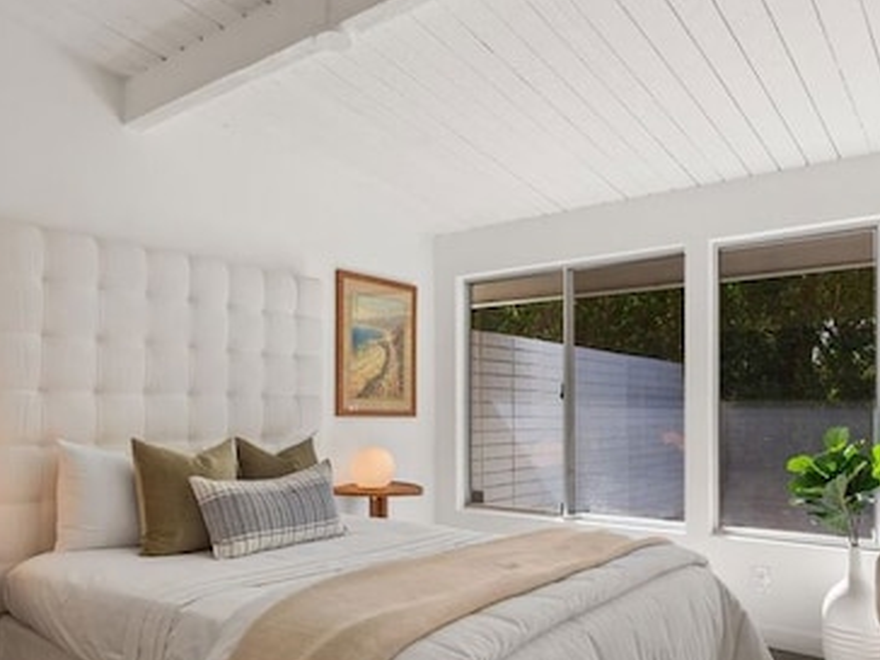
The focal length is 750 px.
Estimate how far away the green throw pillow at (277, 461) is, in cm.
331.4
